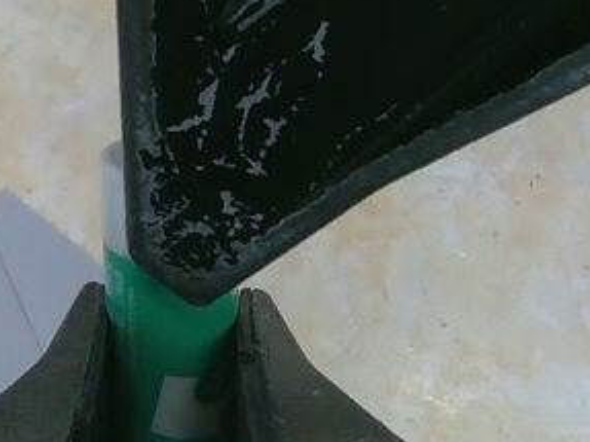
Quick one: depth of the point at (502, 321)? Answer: The distance from the camera to the point at (502, 321) is 41.8 cm.
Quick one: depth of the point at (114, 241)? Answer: The distance from the camera to the point at (114, 241) is 12.0 cm.
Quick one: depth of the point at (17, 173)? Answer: The distance from the camera to the point at (17, 173) is 45.3 cm.
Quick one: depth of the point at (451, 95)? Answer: The distance from the camera to the point at (451, 95) is 8.9 cm.
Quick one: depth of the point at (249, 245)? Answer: The distance from the camera to the point at (249, 245) is 10.1 cm.
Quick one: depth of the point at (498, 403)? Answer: The distance from the camera to the point at (498, 403) is 40.1 cm.
